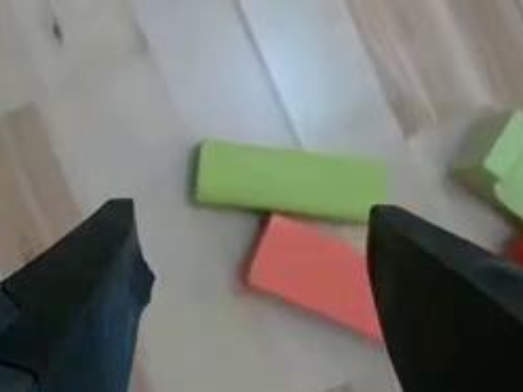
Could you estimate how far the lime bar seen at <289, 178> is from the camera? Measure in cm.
26.9
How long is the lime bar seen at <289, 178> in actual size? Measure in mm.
78
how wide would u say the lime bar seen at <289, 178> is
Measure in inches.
1.0
